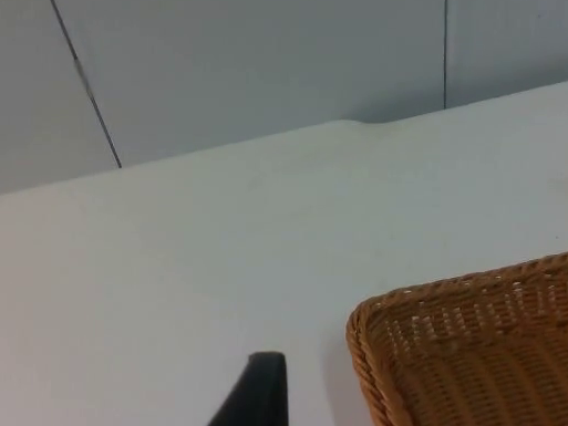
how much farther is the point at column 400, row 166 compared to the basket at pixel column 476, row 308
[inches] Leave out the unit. 8.7
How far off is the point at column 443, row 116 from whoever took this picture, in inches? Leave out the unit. 32.1
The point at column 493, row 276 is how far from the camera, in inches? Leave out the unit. 20.6
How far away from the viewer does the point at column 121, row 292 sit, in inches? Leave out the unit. 26.1
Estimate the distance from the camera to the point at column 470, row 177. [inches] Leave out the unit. 28.3
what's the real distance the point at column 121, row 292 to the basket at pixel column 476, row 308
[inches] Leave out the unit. 13.2
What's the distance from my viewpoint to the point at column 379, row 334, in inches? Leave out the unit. 20.3
